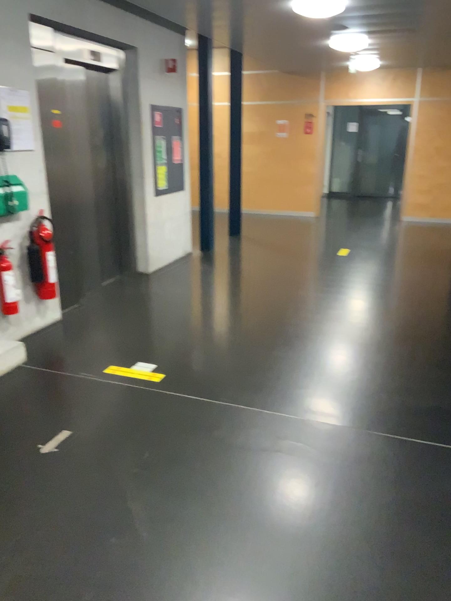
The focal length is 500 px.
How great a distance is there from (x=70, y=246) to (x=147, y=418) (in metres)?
2.30

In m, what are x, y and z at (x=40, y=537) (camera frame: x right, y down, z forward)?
(-0.71, 0.94, 1.93)

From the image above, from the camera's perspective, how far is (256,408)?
9.39ft

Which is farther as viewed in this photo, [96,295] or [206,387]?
[96,295]

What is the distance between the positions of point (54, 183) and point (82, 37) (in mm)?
1203

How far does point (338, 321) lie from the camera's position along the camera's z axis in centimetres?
415

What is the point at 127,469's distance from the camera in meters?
2.32

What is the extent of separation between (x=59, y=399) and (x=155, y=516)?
1.17m

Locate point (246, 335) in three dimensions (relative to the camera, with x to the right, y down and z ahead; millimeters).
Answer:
(171, 324, 3877)

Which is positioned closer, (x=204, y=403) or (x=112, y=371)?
(x=204, y=403)

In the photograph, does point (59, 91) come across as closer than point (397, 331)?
No

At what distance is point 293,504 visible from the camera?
82.6 inches

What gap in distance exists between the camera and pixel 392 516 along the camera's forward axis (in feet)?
6.71

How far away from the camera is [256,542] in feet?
6.25

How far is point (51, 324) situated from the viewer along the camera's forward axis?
3.99 meters

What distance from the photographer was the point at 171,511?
6.76 ft

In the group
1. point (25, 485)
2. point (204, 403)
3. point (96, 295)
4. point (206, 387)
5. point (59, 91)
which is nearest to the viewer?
point (25, 485)

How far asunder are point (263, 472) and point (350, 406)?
80cm

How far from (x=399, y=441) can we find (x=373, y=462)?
0.25 metres

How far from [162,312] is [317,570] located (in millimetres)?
2873

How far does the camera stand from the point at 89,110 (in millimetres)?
4684

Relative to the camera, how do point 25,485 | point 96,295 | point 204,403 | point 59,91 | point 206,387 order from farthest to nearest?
point 96,295
point 59,91
point 206,387
point 204,403
point 25,485

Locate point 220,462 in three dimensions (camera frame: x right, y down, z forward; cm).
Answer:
(-2, 80, 237)
